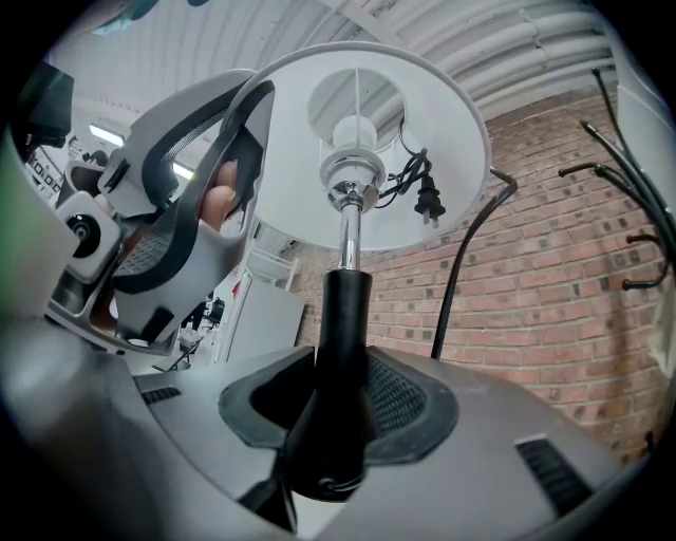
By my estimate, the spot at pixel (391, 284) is 80.5 centimeters from the camera.
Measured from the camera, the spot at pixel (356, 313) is 9.5 centimeters away.
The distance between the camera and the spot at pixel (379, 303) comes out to 81.8 centimeters.
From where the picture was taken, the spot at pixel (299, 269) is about 205.4 centimeters away.
